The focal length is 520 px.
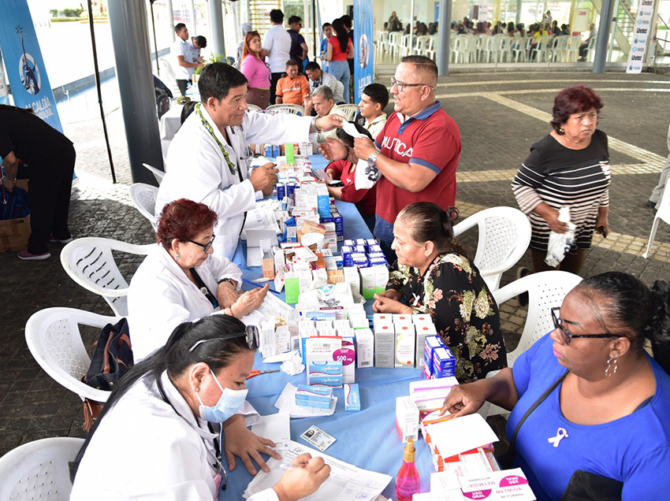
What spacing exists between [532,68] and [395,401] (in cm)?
2004

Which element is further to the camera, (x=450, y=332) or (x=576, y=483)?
(x=450, y=332)

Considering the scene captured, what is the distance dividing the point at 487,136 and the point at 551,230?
671cm

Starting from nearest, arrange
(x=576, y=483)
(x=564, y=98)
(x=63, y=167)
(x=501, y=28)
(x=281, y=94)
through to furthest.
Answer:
(x=576, y=483) → (x=564, y=98) → (x=63, y=167) → (x=281, y=94) → (x=501, y=28)

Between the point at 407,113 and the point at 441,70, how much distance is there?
15.3m

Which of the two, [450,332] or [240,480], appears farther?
[450,332]

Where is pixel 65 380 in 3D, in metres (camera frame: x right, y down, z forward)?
(-1.19, 0.57, 2.30)

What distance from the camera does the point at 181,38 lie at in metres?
10.8

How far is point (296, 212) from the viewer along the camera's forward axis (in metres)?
3.48

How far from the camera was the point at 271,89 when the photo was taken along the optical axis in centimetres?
1058

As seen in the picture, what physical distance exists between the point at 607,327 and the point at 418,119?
2.08 meters

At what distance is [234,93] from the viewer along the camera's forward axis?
3.47 meters

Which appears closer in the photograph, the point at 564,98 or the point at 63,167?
the point at 564,98

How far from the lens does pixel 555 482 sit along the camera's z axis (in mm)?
1728

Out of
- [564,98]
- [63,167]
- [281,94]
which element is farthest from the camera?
[281,94]

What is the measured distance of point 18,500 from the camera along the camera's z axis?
1.63 meters

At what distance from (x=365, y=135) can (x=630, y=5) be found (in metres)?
19.6

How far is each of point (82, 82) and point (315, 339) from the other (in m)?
18.4

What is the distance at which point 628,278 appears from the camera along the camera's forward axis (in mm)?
1621

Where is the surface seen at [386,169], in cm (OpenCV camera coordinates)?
(33, -51, 331)

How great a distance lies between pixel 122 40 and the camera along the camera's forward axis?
643 centimetres

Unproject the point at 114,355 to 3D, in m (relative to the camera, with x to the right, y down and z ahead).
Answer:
(-1.05, 0.50, 2.49)

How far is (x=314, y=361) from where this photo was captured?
2162mm
